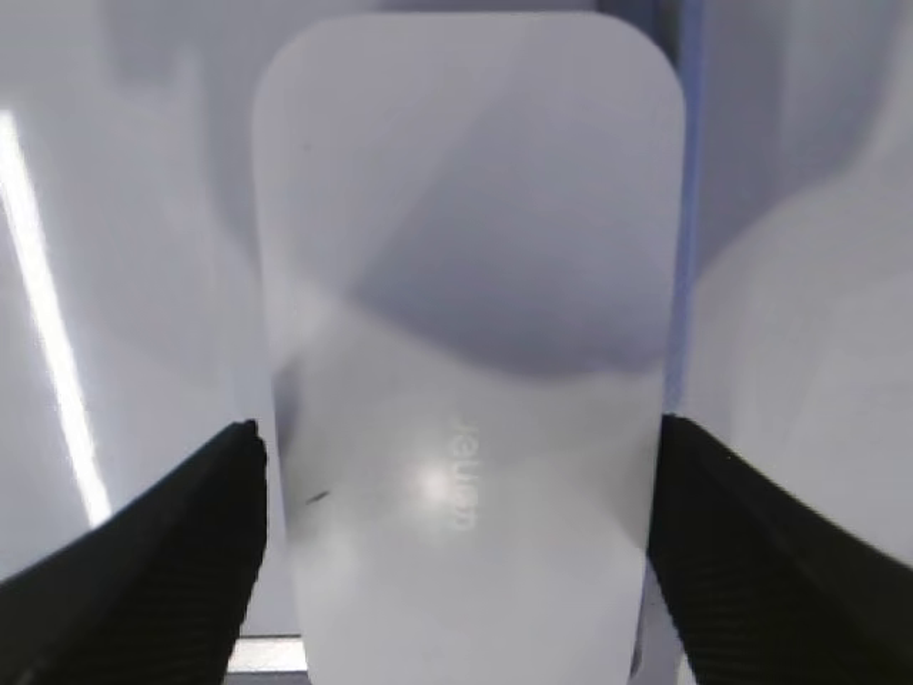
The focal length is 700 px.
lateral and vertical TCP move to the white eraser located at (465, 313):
Right: 0.2 centimeters, up: 3.1 centimeters
